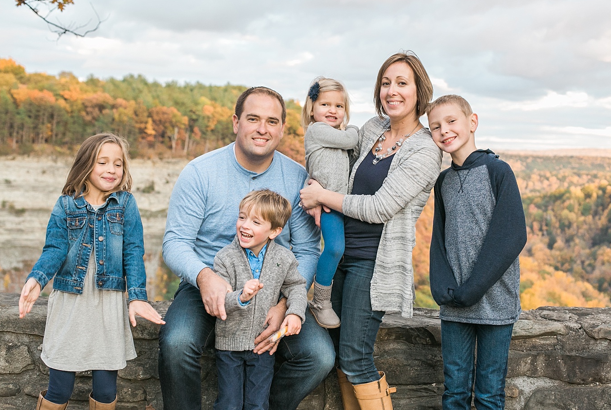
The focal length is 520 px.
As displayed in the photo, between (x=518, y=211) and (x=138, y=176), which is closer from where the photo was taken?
(x=518, y=211)

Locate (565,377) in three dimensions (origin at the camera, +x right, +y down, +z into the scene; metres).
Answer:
(1.34, 0.89, 2.68)

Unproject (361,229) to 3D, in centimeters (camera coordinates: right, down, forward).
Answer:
(26, 11, 241)

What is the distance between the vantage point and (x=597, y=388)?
2.70 m

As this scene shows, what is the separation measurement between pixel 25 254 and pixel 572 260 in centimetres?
884

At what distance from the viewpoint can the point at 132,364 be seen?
2.71 meters

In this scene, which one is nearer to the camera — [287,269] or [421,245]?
[287,269]

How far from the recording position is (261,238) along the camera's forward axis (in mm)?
2250

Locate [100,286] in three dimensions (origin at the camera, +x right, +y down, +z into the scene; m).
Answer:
(-0.88, 0.35, 2.26)

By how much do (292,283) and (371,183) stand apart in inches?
23.1

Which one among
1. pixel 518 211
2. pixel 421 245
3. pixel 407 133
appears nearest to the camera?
pixel 518 211

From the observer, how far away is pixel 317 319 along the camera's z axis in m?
2.48

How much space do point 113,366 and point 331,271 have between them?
3.39 ft

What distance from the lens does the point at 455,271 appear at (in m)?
2.26

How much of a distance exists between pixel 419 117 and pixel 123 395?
6.83 feet

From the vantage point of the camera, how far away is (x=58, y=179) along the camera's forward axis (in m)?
8.22

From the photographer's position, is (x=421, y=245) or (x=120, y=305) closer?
(x=120, y=305)

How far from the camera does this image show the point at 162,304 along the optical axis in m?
3.13

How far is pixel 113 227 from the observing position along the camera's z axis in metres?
2.30

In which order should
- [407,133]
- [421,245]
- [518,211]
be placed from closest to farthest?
[518,211] < [407,133] < [421,245]

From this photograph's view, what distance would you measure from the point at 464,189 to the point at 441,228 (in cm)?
21

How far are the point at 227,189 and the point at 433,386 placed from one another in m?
1.49

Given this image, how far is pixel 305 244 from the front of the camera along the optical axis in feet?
8.44
